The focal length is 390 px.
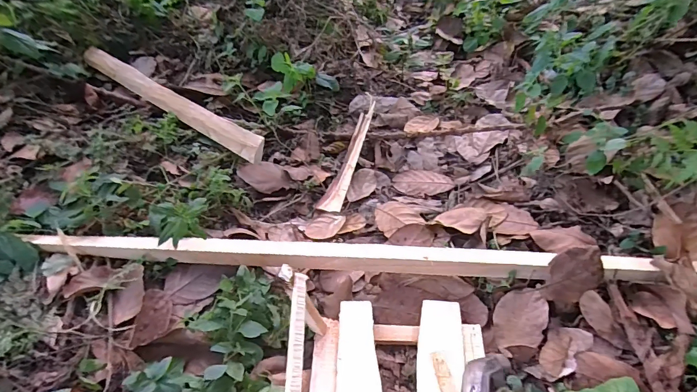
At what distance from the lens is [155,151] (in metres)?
0.82

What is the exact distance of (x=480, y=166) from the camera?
2.723ft

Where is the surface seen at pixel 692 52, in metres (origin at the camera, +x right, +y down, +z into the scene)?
(0.731, -0.305, 0.823)

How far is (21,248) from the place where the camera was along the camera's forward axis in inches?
25.27

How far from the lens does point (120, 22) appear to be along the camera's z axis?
108.8 centimetres

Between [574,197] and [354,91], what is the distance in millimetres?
564

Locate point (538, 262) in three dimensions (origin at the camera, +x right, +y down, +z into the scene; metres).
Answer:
(0.295, 0.103, 0.601)

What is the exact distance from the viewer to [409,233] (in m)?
0.71

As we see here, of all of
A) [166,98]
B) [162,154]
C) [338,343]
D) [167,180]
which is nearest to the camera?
[338,343]

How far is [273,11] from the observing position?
1.00 m

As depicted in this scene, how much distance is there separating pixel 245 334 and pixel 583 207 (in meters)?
0.64

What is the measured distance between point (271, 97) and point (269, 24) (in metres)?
0.34

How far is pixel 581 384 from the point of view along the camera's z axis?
0.54m

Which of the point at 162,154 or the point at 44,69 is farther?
the point at 44,69

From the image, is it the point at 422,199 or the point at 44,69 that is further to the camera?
the point at 44,69

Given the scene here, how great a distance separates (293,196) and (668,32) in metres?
0.99

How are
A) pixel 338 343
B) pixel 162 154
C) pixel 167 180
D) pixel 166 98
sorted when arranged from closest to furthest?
pixel 338 343 → pixel 167 180 → pixel 162 154 → pixel 166 98

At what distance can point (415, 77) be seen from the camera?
104.1 cm

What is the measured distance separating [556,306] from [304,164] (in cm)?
52.7

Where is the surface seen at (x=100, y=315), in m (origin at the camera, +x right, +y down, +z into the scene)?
(-0.387, 0.186, 0.604)

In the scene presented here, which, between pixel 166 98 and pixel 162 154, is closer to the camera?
pixel 162 154

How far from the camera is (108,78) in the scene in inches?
40.52

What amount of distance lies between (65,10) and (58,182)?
0.64 m
